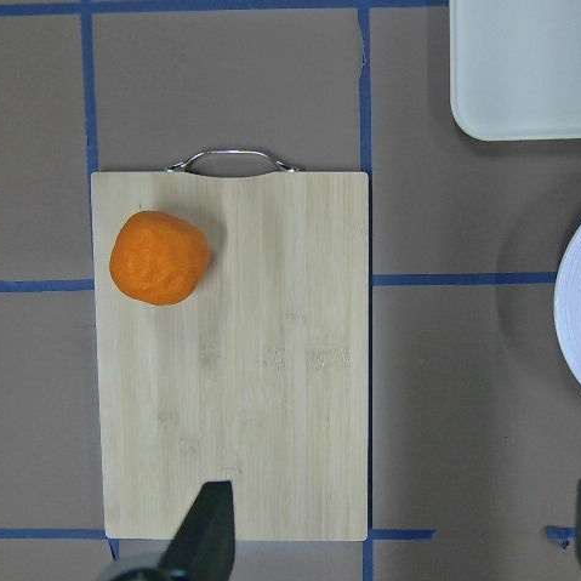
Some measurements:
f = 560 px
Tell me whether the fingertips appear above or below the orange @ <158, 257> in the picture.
below
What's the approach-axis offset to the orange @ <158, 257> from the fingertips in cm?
around 27.0 cm
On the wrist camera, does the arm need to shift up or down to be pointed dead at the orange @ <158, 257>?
up
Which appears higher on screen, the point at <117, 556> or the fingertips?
the fingertips
